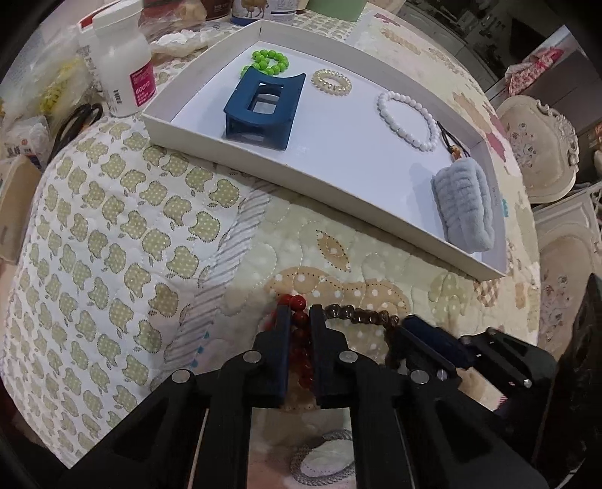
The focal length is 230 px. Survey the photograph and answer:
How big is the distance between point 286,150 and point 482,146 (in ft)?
0.93

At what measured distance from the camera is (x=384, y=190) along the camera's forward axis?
175 mm

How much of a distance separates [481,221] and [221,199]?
200mm

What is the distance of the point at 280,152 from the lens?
0.520 ft

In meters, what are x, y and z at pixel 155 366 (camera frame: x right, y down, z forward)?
(-0.088, 0.069, 0.108)

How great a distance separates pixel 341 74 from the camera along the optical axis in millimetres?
193

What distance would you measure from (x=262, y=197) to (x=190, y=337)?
0.10 m

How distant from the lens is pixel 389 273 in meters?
0.16

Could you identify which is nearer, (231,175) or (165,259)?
(165,259)

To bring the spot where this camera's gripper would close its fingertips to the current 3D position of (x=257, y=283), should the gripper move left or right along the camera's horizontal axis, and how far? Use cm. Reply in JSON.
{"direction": "left", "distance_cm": 2.6}

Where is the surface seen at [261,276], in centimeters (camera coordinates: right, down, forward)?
(-2.4, 1.5, 13.8)

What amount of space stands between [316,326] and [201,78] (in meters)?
0.22

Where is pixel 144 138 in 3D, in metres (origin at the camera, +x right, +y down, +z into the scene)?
(-0.120, -0.088, 0.132)

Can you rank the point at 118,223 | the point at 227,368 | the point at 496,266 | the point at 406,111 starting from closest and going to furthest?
the point at 227,368 → the point at 118,223 → the point at 496,266 → the point at 406,111

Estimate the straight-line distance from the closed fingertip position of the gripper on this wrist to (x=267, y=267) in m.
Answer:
0.03

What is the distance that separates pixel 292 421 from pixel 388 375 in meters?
0.09

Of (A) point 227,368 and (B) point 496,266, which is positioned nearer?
(A) point 227,368

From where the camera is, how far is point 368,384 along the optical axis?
0.06m

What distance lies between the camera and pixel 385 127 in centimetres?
19.7

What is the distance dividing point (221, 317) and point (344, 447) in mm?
131

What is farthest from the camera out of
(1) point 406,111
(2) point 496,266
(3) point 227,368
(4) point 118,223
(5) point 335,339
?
(1) point 406,111

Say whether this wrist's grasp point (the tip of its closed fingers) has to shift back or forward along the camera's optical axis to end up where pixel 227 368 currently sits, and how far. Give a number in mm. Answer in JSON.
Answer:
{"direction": "back", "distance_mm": 59}

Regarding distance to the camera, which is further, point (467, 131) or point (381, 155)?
point (467, 131)

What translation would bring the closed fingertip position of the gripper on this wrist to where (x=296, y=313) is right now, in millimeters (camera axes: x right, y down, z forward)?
(-2, 1, 0)

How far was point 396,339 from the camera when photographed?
138 millimetres

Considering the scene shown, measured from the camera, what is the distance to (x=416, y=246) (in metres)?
0.17

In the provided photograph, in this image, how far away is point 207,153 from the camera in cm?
13.3
